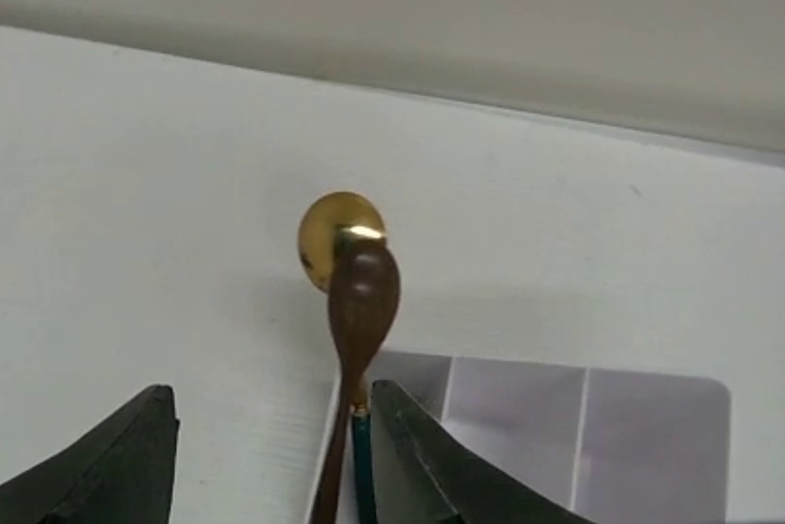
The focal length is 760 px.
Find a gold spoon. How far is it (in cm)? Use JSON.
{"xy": [331, 237], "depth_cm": 33.5}
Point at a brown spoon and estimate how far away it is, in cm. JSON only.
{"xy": [357, 361], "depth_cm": 33.6}
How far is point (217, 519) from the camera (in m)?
0.392
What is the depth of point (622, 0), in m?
0.399
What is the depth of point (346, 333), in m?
0.329
